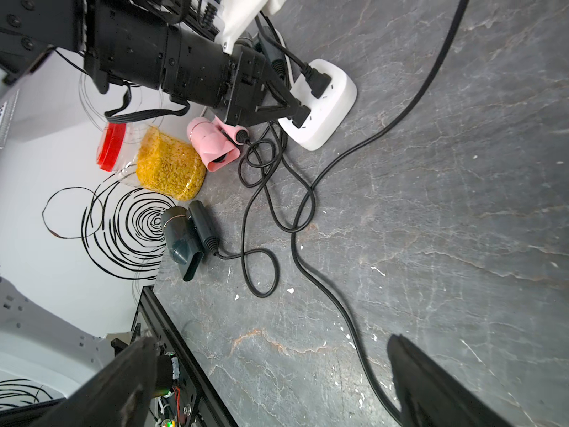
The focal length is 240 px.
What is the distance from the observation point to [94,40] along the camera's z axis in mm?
178

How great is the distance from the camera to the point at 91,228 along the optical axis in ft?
1.928

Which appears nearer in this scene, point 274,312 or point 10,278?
point 274,312

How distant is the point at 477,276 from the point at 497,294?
0.015 metres

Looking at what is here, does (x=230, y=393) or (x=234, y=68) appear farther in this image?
(x=230, y=393)

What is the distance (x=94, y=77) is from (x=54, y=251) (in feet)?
1.834

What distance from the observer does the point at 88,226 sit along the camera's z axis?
0.583 m

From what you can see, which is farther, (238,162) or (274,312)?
(238,162)

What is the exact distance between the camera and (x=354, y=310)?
0.819 feet

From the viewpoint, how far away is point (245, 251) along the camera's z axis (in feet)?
1.295

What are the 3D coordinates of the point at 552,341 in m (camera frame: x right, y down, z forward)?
(0.169, 0.075, 0.160)

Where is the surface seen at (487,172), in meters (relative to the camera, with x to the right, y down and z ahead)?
(0.163, -0.031, 0.201)

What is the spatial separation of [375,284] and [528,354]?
10.6cm

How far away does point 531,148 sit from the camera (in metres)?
0.187

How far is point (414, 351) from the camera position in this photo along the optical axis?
0.275ft

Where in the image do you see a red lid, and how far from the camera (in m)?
(111, 147), 0.439 m

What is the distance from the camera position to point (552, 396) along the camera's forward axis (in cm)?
15.5

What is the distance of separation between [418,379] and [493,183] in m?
0.184
